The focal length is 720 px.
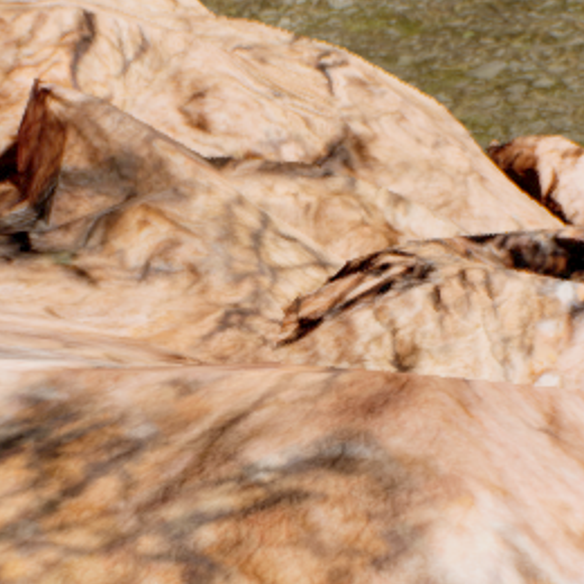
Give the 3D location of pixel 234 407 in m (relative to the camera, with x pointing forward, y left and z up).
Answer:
(3.44, 0.28, -0.58)

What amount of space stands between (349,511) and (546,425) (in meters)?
1.34

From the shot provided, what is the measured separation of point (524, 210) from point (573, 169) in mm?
2657

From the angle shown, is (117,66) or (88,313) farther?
(117,66)

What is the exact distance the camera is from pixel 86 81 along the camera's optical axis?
1535cm

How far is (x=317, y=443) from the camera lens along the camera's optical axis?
3063mm

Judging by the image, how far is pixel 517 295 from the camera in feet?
24.8

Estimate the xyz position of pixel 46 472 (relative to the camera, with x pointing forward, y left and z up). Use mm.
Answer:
(3270, 1169, -863)

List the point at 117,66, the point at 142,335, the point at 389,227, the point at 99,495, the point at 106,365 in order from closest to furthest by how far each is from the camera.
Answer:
the point at 99,495 < the point at 106,365 < the point at 142,335 < the point at 389,227 < the point at 117,66

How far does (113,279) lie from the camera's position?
936cm

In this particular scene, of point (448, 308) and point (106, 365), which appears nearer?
point (106, 365)

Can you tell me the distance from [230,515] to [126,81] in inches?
566

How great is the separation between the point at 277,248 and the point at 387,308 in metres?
3.77

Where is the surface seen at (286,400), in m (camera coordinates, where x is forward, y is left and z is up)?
(3.41, 0.03, -0.54)

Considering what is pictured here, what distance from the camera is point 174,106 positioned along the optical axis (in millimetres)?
15286

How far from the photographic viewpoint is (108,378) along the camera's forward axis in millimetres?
3954

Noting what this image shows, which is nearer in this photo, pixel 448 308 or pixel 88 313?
pixel 448 308

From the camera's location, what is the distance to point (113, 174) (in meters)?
11.8

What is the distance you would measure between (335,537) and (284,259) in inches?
325

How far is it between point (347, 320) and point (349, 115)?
10.2 m

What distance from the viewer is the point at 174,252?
9624 millimetres

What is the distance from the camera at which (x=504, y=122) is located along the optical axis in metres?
21.6

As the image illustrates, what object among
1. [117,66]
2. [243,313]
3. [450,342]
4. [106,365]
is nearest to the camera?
[106,365]
